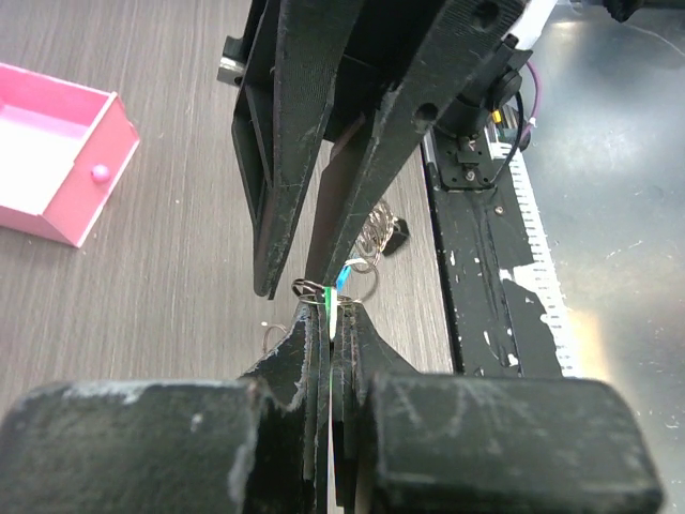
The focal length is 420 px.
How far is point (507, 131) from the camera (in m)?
0.56
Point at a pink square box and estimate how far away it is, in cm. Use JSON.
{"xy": [46, 152], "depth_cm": 47.3}
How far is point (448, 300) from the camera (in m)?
0.46
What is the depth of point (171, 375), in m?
0.40
